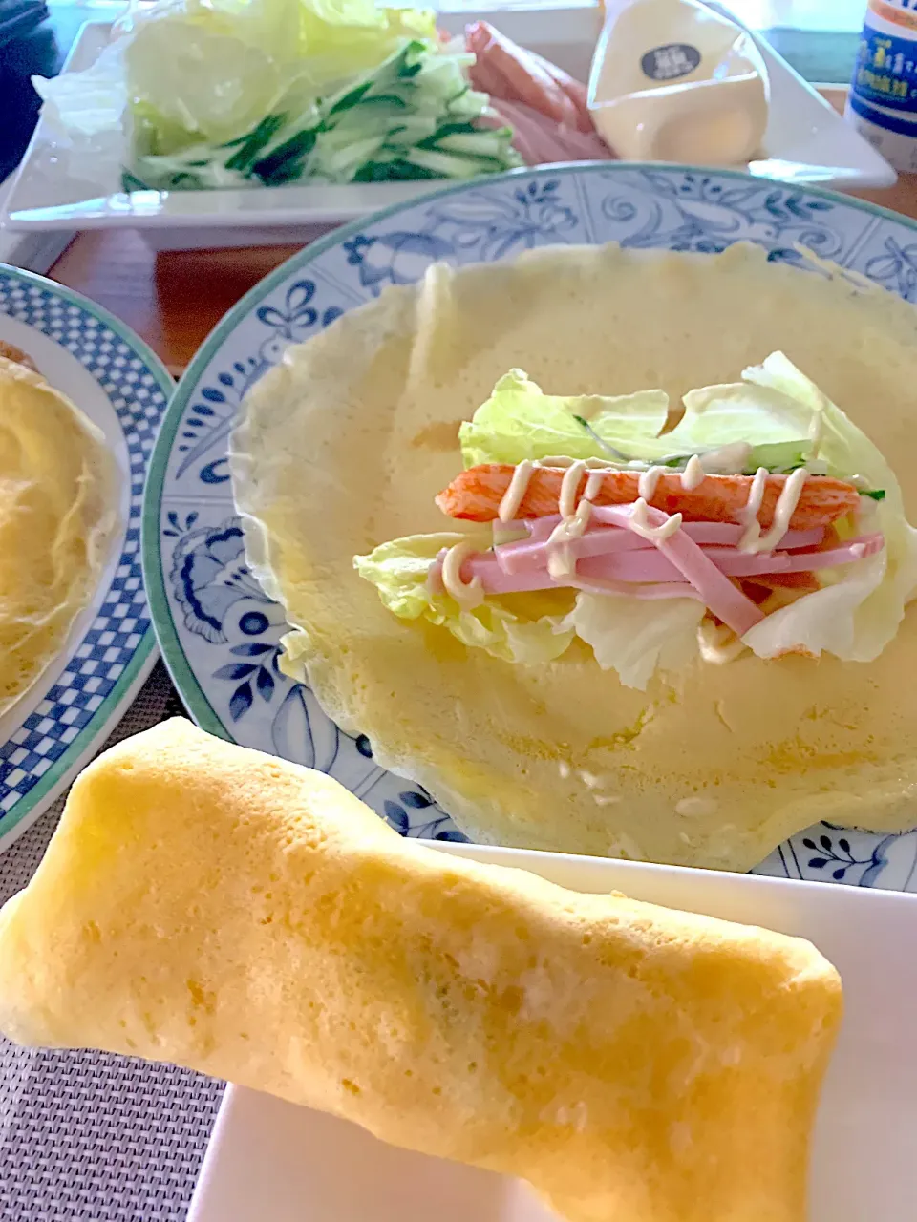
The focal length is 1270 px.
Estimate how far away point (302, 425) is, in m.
0.333
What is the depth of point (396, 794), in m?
0.269
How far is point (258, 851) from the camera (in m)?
0.208
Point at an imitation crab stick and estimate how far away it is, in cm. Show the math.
Pixel: (664, 496)
Edge pixels: (440, 493), (859, 500)
Size in pixels = sqrt((859 - 440)^2 + (500 - 493)^2) = 419 px
Actual size: about 9.8 cm
Distance from the camera = focal length * actual size / size in pixels = 1270 * 9.8 / 419 = 29.7 cm
